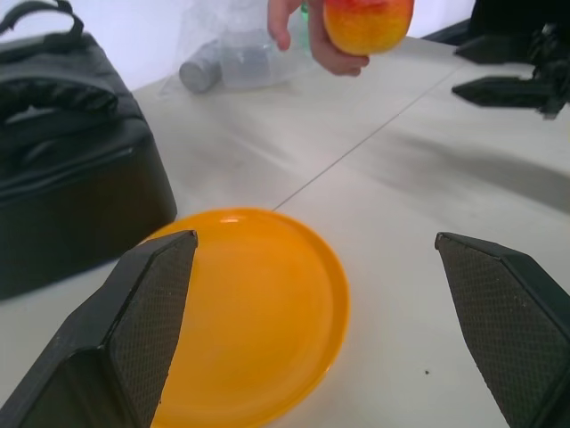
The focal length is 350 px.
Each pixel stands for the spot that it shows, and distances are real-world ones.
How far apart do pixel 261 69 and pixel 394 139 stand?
255 mm

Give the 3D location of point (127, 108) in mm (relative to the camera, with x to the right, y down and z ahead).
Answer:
(-144, -97, 322)

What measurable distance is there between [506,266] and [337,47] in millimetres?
247

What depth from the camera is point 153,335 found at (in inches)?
2.81

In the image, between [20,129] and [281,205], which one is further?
[281,205]

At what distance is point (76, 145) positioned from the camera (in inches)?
11.18

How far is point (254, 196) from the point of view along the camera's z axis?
1.287ft

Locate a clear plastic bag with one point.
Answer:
[231,61]

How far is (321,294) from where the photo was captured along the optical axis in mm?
285

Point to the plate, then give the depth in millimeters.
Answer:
(258, 312), 283 millimeters

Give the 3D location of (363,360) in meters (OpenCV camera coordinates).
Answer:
(0.056, 0.105, 0.253)

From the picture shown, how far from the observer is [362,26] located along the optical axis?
0.252 m

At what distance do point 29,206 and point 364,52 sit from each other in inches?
11.12

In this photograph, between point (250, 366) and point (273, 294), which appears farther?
point (273, 294)

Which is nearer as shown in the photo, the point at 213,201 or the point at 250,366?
the point at 250,366

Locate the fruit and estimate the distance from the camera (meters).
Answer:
[367, 22], 0.250 meters

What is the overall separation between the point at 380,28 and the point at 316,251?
0.593 feet

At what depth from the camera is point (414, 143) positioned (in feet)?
1.477

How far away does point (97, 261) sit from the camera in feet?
1.084

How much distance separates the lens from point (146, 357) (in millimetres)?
68
